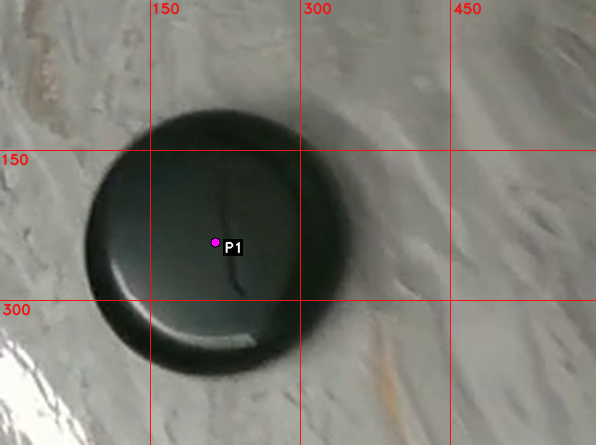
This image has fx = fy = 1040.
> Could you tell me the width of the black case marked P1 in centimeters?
About 4.7 centimetres
